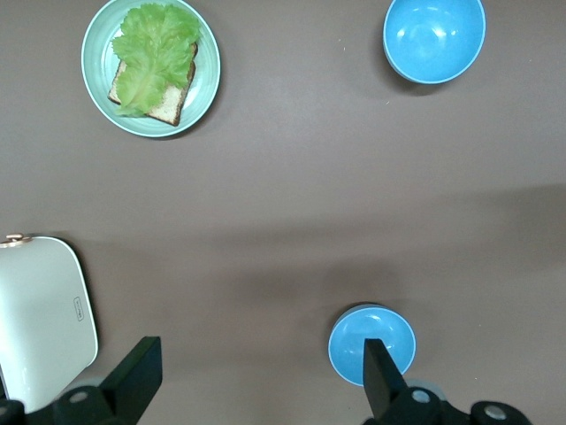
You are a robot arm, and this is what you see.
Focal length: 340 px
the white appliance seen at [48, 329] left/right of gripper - Left
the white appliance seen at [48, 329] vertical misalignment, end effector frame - Down: 12 cm
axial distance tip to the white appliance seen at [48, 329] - 28 cm
